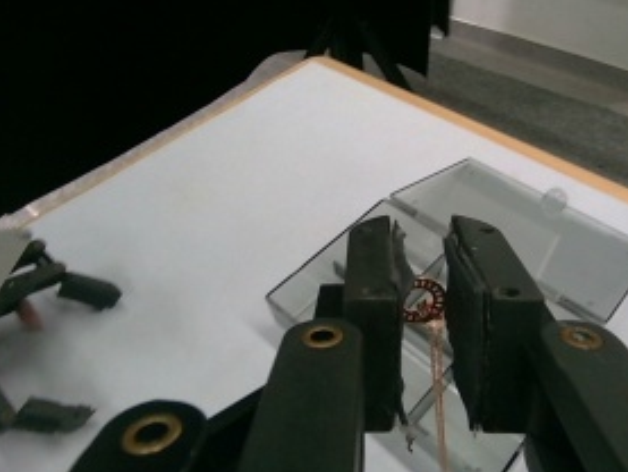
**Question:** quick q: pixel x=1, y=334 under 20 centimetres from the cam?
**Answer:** No.

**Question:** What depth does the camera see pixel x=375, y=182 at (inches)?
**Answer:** Approx. 18.3 inches.

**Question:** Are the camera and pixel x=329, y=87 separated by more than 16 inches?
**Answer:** Yes.

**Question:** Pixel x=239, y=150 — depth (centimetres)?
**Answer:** Approx. 52.6 centimetres.

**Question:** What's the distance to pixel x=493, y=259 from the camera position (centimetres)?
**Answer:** Approx. 8.3 centimetres.

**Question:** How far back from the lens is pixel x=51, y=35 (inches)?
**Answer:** Approx. 42.9 inches.

